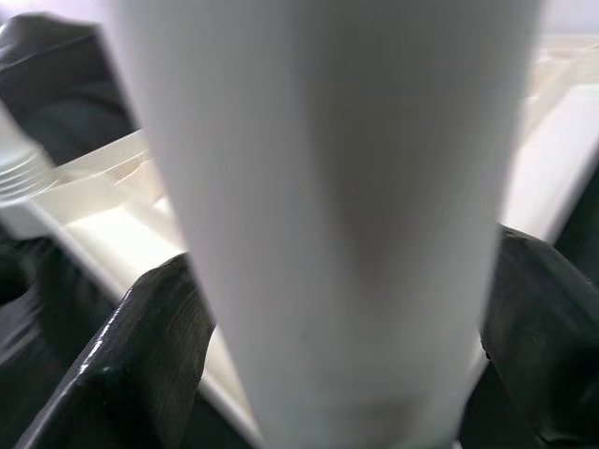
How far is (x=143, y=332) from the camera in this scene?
0.06 metres

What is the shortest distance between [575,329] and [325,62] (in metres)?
0.07

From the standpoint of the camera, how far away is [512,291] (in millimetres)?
70

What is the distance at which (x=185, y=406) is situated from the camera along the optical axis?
0.07 m

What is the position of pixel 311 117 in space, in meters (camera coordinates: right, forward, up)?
(0.003, 0.085, 0.024)

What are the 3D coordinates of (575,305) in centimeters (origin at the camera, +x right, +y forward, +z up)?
(4.6, 6.3, -1.4)

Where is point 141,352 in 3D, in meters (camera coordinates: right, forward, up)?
(-0.025, 0.060, -0.020)

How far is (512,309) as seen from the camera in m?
0.07

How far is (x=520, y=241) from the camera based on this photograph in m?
0.08

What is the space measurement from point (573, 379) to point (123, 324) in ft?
0.24

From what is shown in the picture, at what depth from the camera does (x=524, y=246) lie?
7.9 centimetres

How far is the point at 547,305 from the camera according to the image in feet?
0.22

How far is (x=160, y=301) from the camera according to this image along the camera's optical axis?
68 mm

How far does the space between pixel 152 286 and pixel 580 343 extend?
0.07 metres

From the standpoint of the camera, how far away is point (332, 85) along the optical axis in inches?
3.20
